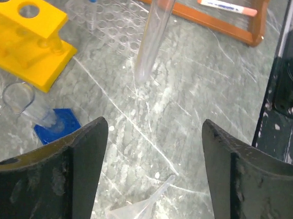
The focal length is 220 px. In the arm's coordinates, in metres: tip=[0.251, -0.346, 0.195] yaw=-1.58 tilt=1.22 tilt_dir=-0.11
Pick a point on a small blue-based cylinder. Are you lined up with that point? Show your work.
Small blue-based cylinder: at (43, 118)
Where the gripper would land if lowered vertically: (124, 148)
Gap right in the image ≈ -0.084 m
Gap up in the image ≈ 0.011 m
Image right, in the arm's axes = (cos(yaw), sin(yaw)) = (cos(-1.58), sin(-1.58)) = (-0.009, -1.000)
Image up, in the arm's axes = (-sin(yaw), cos(yaw)) = (1.000, -0.009)
Move = gap right × image right + gap up × image up = -0.084 × (-0.009, -1.000) + 0.011 × (1.000, -0.009) = (0.012, 0.084) m
Goal = tip + move = (0.251, -0.346) + (0.012, 0.084) = (0.263, -0.262) m
Distance to move = √(0.012² + 0.084²) = 0.085 m
Lined up (within 0.02 m)? 0.085 ≥ 0.02, so no
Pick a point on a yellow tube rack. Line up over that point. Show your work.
Yellow tube rack: at (2, 28)
Where the gripper would land if lowered vertically: (124, 148)
Gap right in the image ≈ -0.180 m
Gap up in the image ≈ 0.149 m
Image right, in the arm's axes = (cos(yaw), sin(yaw)) = (cos(-1.58), sin(-1.58)) = (-0.009, -1.000)
Image up, in the arm's axes = (-sin(yaw), cos(yaw)) = (1.000, -0.009)
Move = gap right × image right + gap up × image up = -0.180 × (-0.009, -1.000) + 0.149 × (1.000, -0.009) = (0.151, 0.179) m
Goal = tip + move = (0.251, -0.346) + (0.151, 0.179) = (0.402, -0.167) m
Distance to move = √(0.151² + 0.179²) = 0.234 m
Lined up already (within 0.02 m)? 0.234 ≥ 0.02, so no
